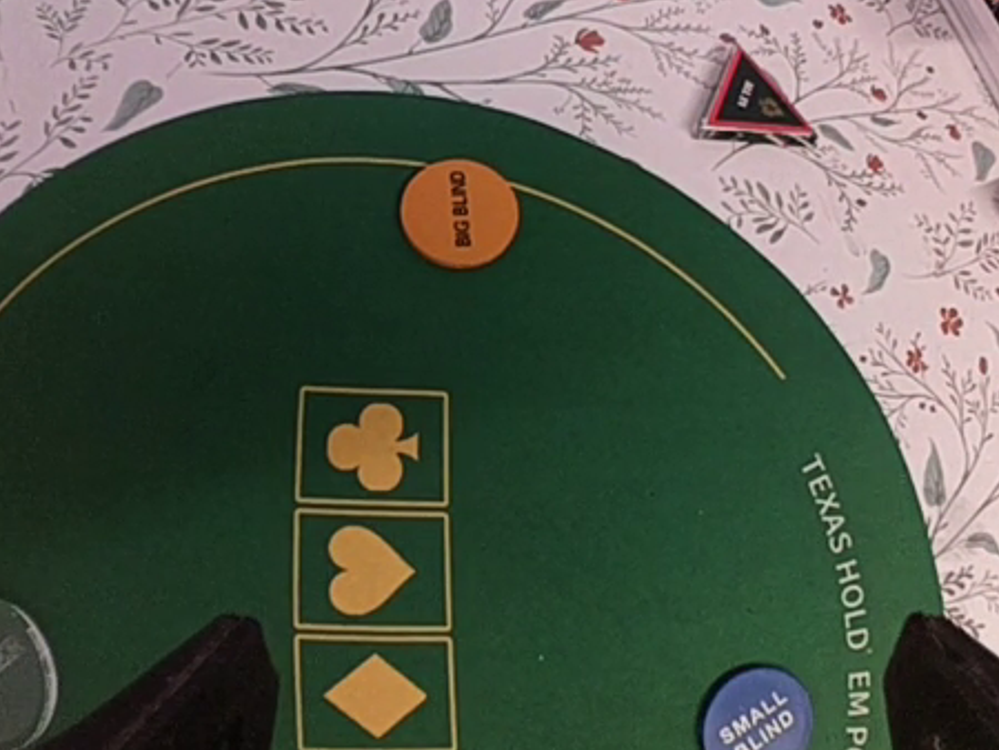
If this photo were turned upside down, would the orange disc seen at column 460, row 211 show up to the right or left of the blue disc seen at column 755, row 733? right
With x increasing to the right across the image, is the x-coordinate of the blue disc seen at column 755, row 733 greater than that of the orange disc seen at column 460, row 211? yes
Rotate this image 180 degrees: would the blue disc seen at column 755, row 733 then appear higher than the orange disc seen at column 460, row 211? yes
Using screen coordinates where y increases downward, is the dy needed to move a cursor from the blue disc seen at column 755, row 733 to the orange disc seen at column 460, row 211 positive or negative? negative
